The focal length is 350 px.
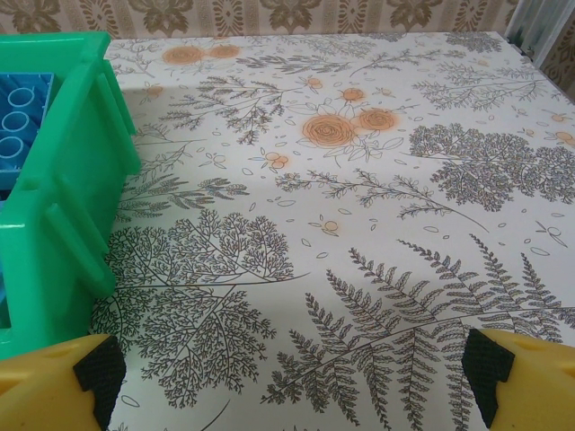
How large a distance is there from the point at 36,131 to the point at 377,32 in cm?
37.4

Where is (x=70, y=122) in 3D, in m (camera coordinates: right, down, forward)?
(-0.091, -0.039, 0.144)

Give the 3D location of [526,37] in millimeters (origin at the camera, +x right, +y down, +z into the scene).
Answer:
(278, -209, 408)

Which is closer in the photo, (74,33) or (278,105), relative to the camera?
(74,33)

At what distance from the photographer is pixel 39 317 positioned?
115 millimetres

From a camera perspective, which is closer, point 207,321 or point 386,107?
point 207,321

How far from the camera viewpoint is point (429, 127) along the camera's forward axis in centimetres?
27.0

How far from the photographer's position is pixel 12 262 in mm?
110

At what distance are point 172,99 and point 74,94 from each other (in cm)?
14.6

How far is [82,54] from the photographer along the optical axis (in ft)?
0.588

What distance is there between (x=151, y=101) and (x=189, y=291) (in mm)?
187

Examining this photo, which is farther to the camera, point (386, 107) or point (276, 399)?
point (386, 107)

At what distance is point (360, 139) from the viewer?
10.27 inches

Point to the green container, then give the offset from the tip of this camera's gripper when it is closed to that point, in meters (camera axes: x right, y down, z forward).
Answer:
(72, 206), offset (-0.089, -0.039, 0.046)

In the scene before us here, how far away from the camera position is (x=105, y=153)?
0.195 m

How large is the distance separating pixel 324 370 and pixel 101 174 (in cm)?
15.3

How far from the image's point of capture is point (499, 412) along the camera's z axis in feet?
0.265

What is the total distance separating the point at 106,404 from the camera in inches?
3.38
